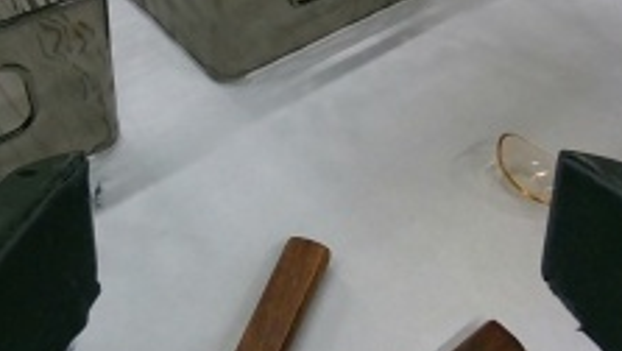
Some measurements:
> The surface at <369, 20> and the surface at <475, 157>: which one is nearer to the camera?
surface at <475, 157>
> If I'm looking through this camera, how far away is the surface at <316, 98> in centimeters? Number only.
27.5
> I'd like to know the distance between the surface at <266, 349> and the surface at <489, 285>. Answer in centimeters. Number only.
8.8
